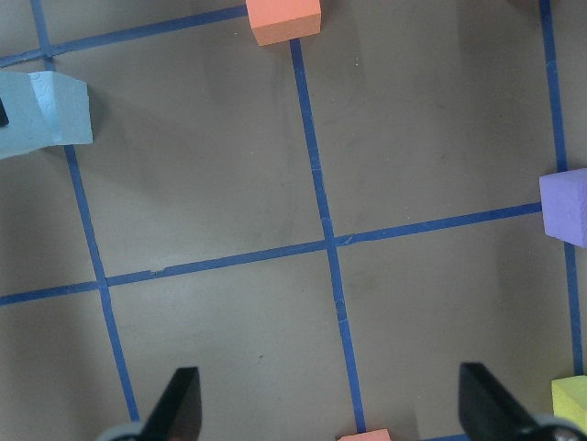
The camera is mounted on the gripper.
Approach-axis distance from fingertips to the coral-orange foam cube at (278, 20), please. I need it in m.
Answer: About 0.214 m.
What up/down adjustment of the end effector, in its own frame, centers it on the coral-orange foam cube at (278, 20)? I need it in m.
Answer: Up by 0.200 m.
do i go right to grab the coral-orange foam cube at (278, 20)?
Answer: No.
